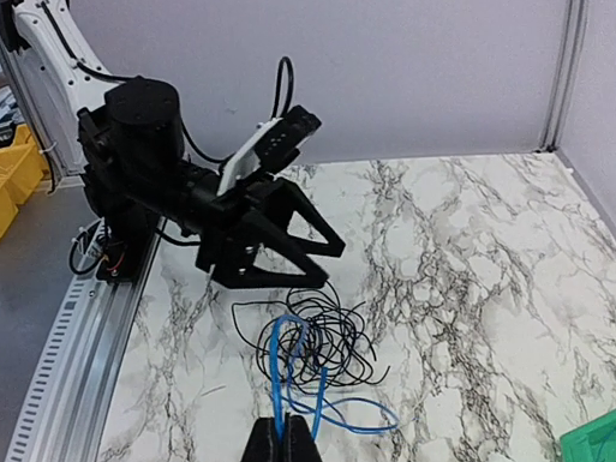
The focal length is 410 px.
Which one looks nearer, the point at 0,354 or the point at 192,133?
the point at 0,354

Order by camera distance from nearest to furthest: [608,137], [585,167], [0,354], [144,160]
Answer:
[144,160] < [0,354] < [608,137] < [585,167]

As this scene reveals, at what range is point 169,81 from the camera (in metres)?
0.672

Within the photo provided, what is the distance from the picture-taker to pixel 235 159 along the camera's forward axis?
0.313 m

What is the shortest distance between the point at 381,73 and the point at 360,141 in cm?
13.8

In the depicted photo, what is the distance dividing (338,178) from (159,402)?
439 mm

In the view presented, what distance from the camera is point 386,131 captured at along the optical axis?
2.448 feet

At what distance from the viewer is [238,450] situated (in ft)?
1.207

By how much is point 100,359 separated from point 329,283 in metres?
0.305

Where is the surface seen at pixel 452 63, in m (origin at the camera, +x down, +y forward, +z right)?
(-0.289, 0.653, 0.254)

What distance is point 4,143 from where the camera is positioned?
1.057m

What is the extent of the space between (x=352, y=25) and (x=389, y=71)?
104 mm

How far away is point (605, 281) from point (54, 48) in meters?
0.734

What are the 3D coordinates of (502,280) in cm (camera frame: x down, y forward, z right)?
(6.4, 49.6, 25.2)

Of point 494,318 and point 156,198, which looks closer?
point 156,198

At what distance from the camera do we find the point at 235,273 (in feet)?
1.069

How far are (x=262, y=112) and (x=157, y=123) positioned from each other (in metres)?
0.454

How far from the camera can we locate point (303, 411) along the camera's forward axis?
397mm

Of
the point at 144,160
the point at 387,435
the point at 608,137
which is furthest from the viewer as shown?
the point at 608,137

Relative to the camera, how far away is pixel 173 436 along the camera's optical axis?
379mm

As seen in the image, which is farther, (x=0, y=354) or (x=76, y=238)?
(x=76, y=238)

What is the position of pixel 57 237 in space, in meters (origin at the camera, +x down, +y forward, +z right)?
(0.012, 0.630, -0.435)

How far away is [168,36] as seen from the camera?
0.615 meters
